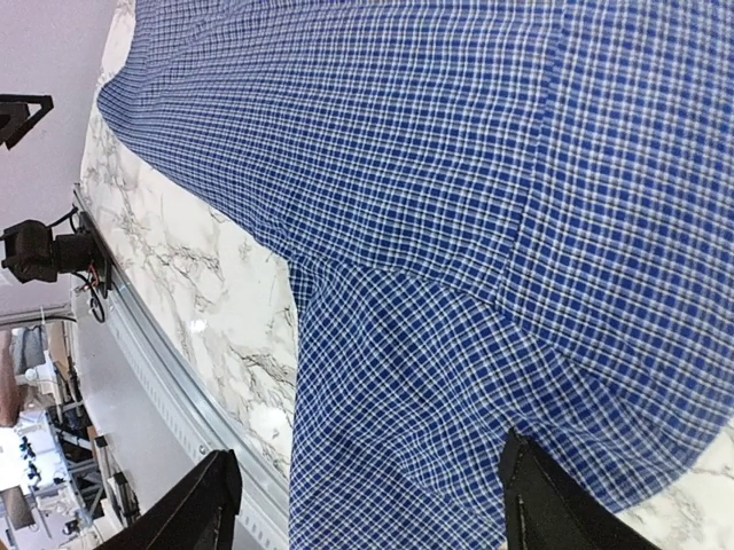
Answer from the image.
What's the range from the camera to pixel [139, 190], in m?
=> 0.395 m from the camera.
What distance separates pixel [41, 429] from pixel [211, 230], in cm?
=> It comes to 380.5 cm.
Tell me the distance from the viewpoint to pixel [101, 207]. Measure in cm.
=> Approximately 50.7 cm.
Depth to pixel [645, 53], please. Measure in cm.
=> Depth: 11.0 cm.
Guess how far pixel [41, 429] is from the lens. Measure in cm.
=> About 255.4 cm.
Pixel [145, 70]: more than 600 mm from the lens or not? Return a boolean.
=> false
